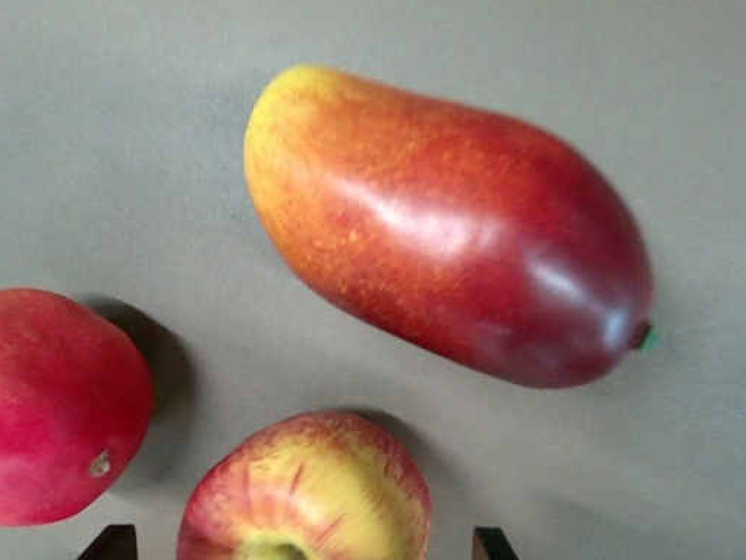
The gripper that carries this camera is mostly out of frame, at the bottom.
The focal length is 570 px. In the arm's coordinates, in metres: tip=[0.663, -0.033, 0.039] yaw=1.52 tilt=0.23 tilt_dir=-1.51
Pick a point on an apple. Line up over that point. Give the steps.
Apple: pixel (301, 549)
Where the gripper would land: (304, 558)
Offset right in the picture ≈ 0.003 m
Offset up in the picture ≈ 0.011 m
Picture right, in the arm's axes = (cos(yaw), sin(yaw)) = (cos(1.52), sin(1.52)) = (0.051, 0.999)
Picture up, in the arm's axes = (-sin(yaw), cos(yaw)) = (-0.999, 0.051)
Move = offset right · picture right + offset up · picture up = 0.003 · (0.051, 0.999) + 0.011 · (-0.999, 0.051) = (-0.011, 0.004) m
Goal = tip + move = (0.663, -0.033) + (-0.011, 0.004) = (0.652, -0.029) m
Distance to move = √((-0.011)² + 0.004²) = 0.012 m
Lined up already (within 0.02 m)? 0.012 < 0.02, so yes
